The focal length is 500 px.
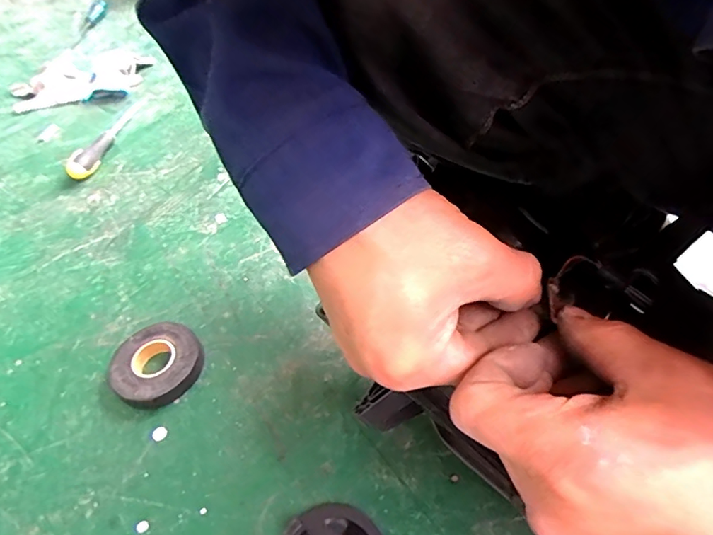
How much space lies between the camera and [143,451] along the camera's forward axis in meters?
0.45

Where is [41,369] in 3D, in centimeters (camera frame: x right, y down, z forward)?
(-32.3, 10.4, 51.3)

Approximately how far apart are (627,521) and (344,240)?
0.409ft

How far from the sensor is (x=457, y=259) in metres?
0.19

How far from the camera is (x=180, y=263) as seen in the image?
603 mm

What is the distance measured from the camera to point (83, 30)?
1.01 meters

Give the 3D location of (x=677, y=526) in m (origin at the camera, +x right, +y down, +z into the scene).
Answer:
(0.090, 0.072, 0.139)

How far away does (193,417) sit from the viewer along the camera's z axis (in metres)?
0.47

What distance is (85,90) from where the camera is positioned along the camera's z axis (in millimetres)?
847

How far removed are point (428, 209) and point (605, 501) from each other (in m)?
0.11

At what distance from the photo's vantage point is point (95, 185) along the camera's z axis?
0.70 metres

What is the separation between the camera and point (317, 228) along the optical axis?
0.621 feet

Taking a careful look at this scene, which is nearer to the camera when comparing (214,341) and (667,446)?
(667,446)

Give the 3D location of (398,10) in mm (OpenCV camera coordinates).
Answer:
(17, -104, 203)

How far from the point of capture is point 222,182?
69.3 cm

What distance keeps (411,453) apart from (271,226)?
303 mm

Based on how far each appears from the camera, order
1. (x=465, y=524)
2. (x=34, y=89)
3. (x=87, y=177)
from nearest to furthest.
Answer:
(x=465, y=524)
(x=87, y=177)
(x=34, y=89)

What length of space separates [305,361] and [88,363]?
0.741 feet

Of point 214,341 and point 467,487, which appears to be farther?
point 214,341

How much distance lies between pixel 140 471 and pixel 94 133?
0.57 meters

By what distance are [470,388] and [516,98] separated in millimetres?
128

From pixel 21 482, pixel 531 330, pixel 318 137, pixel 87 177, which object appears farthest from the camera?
pixel 87 177

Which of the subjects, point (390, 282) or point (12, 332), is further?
point (12, 332)
